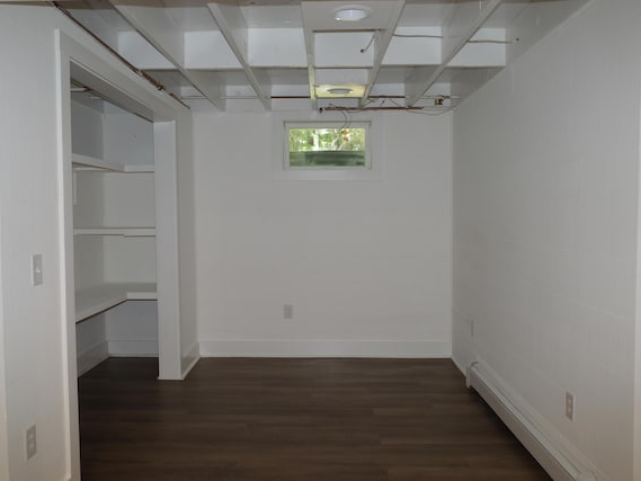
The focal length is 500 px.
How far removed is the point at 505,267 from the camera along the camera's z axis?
3255 millimetres

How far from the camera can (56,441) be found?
2.20 m

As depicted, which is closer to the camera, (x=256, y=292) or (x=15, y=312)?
(x=15, y=312)

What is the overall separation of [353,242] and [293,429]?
1.95 meters

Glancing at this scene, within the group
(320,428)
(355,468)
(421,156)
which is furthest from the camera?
(421,156)

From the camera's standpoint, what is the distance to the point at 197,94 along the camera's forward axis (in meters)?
4.08

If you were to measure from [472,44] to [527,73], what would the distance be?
435 mm

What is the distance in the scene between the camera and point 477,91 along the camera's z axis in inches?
150

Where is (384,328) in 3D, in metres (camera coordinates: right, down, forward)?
(0.59, 0.81, 4.61)

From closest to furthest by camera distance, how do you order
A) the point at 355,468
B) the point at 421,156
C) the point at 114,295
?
the point at 355,468 < the point at 114,295 < the point at 421,156

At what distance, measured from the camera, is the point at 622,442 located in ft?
6.60

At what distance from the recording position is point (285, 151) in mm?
4591

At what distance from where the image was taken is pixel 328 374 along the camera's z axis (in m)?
4.11

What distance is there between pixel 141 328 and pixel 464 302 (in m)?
2.93

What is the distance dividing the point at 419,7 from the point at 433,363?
2.92m

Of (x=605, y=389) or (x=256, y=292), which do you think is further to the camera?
(x=256, y=292)

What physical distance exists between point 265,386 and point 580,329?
7.59ft

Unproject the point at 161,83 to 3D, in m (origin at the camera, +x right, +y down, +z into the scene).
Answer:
(-1.18, -1.16, 3.69)

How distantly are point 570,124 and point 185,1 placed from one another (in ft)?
6.57

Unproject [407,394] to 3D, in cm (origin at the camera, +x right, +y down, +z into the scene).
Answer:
(63, 112, 366)

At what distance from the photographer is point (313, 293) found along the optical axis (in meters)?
4.61

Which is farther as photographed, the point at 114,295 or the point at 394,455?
the point at 114,295

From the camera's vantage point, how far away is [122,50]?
3.10 m
